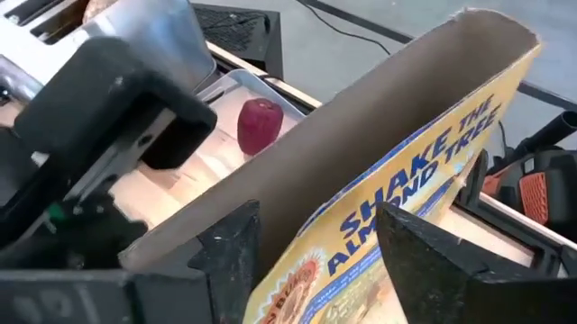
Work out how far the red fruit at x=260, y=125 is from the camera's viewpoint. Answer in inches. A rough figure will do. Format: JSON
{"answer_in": 16}
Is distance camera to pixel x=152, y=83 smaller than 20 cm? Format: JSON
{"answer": true}
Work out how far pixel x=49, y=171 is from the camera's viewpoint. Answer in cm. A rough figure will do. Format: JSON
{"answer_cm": 10}
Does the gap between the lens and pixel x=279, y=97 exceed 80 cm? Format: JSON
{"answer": false}
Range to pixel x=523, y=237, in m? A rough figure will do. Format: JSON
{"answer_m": 0.38}
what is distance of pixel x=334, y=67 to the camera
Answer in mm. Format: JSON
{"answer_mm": 1582}
